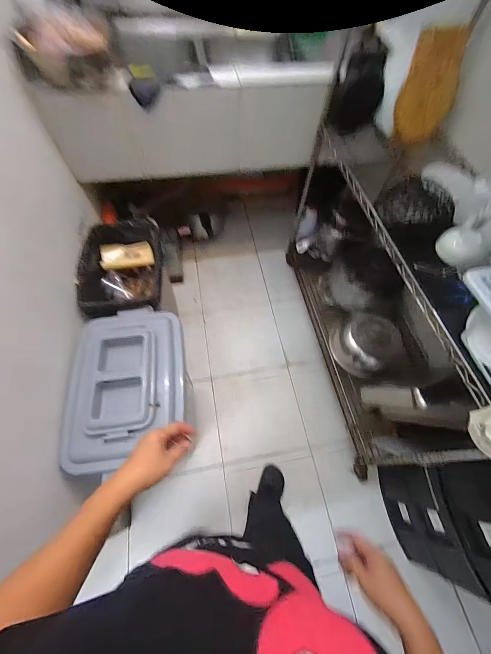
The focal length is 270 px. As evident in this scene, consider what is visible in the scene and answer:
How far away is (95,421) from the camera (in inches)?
27.45

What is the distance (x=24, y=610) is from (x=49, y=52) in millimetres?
1202

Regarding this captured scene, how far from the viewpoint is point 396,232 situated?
0.833 m

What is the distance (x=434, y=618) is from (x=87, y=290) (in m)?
1.901

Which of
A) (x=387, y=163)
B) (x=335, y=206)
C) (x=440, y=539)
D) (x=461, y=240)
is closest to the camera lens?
(x=461, y=240)

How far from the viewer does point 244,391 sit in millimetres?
1354

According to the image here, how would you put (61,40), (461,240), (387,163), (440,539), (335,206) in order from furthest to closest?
1. (335,206)
2. (387,163)
3. (440,539)
4. (61,40)
5. (461,240)

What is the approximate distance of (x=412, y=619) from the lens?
334 millimetres

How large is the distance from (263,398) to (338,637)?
44.27 inches

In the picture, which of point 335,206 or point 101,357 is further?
point 335,206

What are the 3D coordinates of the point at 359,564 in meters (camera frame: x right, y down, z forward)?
(0.169, 0.352, 0.396)

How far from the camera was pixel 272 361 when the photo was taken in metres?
1.398

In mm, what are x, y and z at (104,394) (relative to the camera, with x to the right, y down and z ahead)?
(-387, 186, 733)

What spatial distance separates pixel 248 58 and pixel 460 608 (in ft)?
7.669

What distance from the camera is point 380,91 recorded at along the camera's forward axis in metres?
0.925

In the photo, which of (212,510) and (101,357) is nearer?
(101,357)

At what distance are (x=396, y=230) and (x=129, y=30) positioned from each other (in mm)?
1387

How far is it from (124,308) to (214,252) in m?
0.989

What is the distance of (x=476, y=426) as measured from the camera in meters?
0.536

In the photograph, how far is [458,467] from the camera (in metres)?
0.765

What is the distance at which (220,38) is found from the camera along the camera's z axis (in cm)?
107.5

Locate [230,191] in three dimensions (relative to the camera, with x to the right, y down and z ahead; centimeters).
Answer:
(-10.5, -94.4, 187.1)
